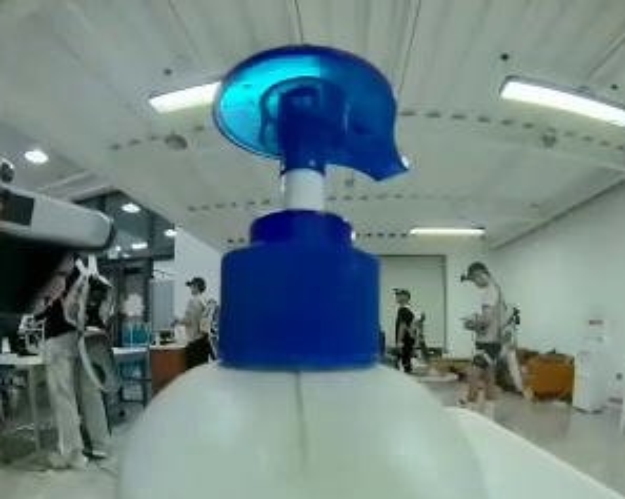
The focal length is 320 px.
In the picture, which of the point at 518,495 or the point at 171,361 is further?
the point at 171,361

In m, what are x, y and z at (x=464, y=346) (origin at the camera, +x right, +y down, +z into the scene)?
(3.040, 1.768, 5.808)

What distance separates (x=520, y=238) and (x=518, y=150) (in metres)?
2.57

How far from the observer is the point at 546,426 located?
94.88 inches

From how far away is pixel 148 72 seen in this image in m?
2.26

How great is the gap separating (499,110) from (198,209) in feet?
13.49

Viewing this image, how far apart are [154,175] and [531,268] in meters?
5.68

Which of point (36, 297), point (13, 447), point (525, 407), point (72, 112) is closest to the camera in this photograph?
point (36, 297)

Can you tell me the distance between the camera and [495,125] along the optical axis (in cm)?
285.4

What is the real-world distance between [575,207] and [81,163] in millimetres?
5917

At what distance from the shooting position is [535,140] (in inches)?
109.58

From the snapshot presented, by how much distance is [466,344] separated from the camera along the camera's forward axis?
19.045ft

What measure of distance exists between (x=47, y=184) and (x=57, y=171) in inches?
34.77

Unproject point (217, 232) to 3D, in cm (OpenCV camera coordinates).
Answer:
(-178.4, -36.6, 605.6)

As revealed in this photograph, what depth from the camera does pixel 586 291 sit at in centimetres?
349.7

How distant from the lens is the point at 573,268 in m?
3.80

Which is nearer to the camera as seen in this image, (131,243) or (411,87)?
(411,87)

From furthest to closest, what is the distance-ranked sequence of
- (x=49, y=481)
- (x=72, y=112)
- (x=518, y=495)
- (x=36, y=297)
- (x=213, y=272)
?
(x=213, y=272) → (x=72, y=112) → (x=49, y=481) → (x=518, y=495) → (x=36, y=297)

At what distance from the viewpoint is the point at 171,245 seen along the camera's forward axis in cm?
732.2

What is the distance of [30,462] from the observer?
56.19 inches

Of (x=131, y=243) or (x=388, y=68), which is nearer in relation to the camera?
(x=388, y=68)

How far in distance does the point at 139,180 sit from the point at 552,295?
5.83 meters

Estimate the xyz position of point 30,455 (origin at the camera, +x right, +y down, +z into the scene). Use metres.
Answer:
(-2.153, 1.374, 1.519)
